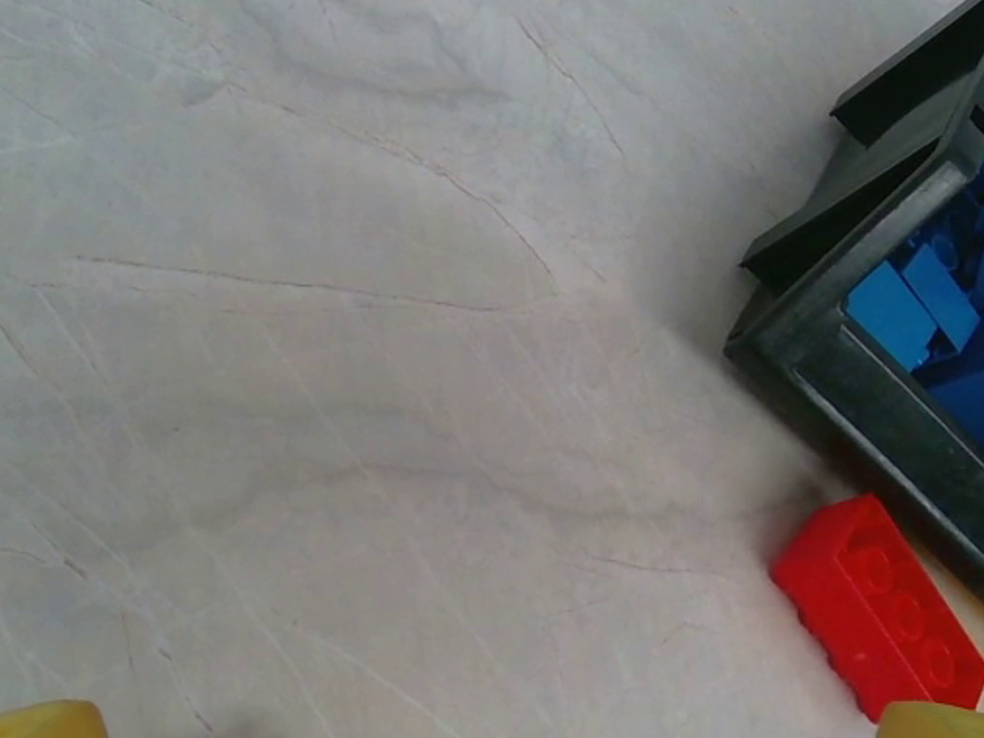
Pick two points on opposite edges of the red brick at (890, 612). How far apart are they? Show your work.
Actual size ≈ 3.6 cm
Edge pixels: (827, 655), (932, 585)
Size in pixels = √((932 - 827)² + (655 - 585)²) = 126 px
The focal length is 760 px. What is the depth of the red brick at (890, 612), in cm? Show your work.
Distance from the camera = focal length · actual size / size in pixels = 760 · 3.6 / 126 = 21.7 cm
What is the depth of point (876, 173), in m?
0.198
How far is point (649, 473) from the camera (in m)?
0.211
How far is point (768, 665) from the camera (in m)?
0.213
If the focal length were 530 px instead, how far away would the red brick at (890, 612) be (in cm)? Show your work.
Distance from the camera = focal length · actual size / size in pixels = 530 · 3.6 / 126 = 15.1 cm
